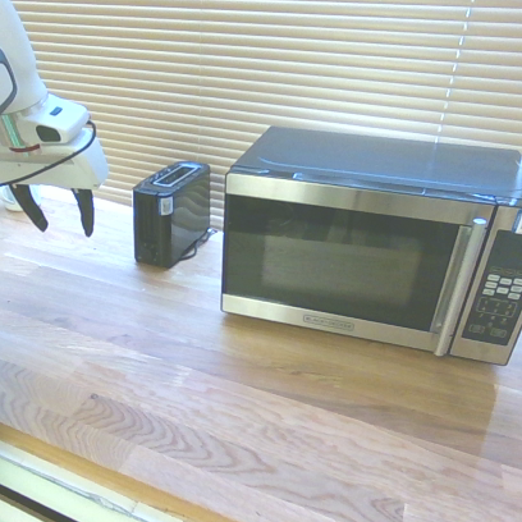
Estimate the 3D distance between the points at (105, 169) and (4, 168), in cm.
15.5
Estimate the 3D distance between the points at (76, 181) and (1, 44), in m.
0.19
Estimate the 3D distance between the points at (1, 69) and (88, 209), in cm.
23.6
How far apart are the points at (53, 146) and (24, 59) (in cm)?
10.6
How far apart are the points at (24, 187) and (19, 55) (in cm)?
20.9
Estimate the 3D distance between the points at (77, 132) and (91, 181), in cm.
7.0
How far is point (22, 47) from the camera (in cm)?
59.9
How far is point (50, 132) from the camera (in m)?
0.64
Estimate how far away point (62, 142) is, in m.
0.65
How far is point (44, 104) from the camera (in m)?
0.65
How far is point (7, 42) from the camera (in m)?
0.58
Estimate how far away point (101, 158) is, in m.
0.69
